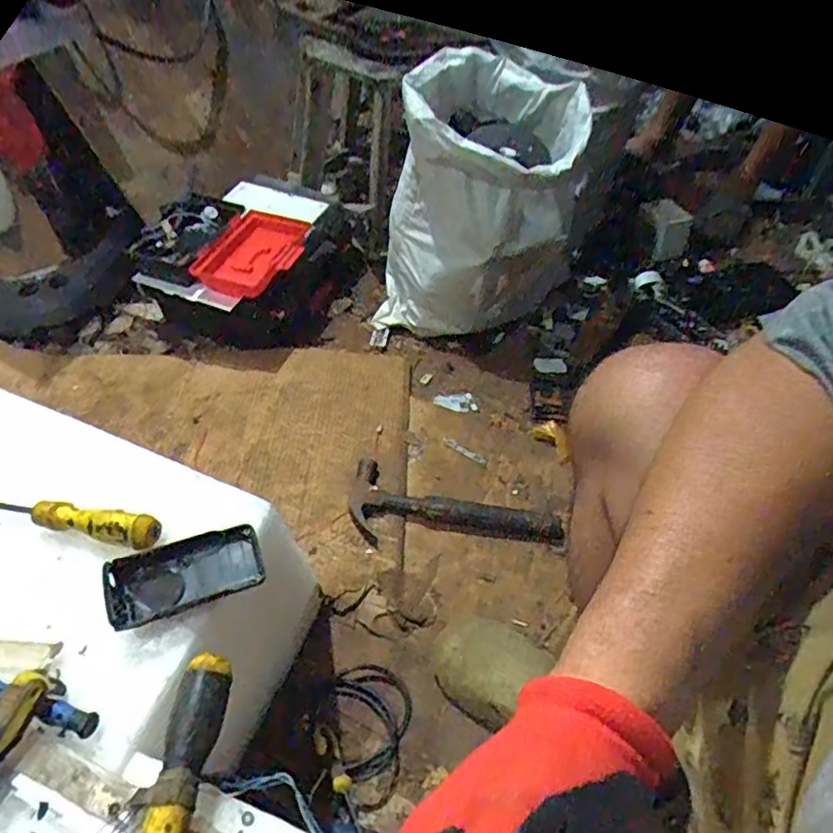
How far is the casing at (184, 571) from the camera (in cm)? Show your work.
Edges: (104, 599), (261, 553)
Actual span ≈ 13.4 cm
Apparent span = √((261 - 104)² + (599 - 553)²) = 164 px
Focal length ≈ 610 px
Distance = focal length × actual span / apparent span = 610 × 13.4 / 164 = 49.8 cm
